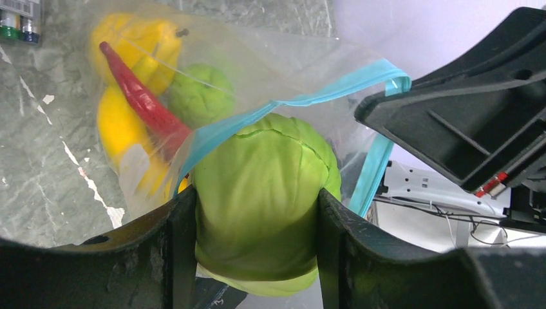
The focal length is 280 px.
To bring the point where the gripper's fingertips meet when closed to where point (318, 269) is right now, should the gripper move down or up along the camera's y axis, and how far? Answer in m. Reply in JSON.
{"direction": "down", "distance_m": 0.034}

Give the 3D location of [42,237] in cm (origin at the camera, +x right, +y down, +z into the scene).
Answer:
(-19.8, 7.0, 23.7)

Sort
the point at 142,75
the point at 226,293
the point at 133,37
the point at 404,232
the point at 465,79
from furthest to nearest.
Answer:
the point at 404,232 → the point at 226,293 → the point at 133,37 → the point at 142,75 → the point at 465,79

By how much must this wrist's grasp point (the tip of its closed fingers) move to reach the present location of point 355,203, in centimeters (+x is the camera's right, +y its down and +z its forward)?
(6.5, 1.6, 4.8)

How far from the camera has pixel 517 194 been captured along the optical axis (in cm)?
43.3

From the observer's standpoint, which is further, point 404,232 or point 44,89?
point 404,232

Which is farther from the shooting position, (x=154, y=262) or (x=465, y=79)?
(x=465, y=79)

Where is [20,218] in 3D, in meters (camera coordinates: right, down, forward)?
(-0.206, 0.051, 0.225)

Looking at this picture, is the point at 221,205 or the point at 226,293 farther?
the point at 226,293

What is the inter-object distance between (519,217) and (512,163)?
0.381m

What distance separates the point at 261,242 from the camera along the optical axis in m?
0.119

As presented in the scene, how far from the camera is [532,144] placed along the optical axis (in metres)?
0.148

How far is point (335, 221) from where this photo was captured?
9.5cm

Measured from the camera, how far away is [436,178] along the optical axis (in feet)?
1.548

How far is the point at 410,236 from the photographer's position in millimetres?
1118

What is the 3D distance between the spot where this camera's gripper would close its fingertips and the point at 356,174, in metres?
0.079

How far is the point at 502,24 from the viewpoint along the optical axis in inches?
6.45

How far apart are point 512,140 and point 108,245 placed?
0.197m

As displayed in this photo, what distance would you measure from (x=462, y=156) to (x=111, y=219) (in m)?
0.308

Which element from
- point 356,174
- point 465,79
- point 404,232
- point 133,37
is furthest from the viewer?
point 404,232

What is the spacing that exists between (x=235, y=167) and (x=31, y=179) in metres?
0.215

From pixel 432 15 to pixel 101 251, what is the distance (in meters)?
0.711

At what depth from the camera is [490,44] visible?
160mm

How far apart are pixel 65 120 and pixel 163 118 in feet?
0.339

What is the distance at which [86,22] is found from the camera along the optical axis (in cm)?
25.1

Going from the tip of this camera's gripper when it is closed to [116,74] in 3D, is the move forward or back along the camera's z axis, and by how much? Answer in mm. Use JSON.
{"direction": "forward", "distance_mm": 83}

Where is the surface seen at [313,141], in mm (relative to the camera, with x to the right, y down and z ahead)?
(19, -7, 129)
